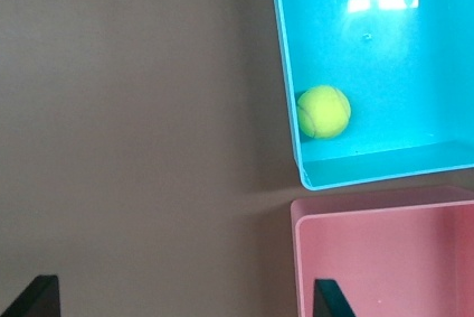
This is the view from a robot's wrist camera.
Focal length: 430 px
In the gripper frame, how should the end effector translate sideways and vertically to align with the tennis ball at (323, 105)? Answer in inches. 5.5 in right and 1.9 in up.
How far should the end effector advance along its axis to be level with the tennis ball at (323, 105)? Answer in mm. 357 mm.
